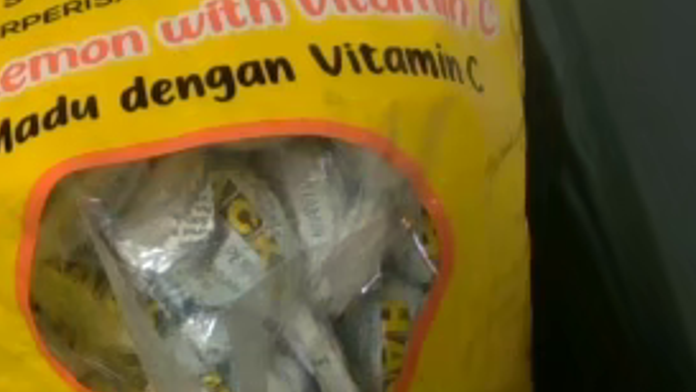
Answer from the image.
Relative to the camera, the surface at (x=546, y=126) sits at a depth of 216 mm.
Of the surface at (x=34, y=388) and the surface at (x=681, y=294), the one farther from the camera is the surface at (x=681, y=294).
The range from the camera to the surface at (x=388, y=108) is 90 mm.
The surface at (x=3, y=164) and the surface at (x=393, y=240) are 44 mm apart.
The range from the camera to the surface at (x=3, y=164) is 83 mm.
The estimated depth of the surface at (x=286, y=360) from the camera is 92 mm.
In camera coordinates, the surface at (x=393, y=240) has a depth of 96 mm.
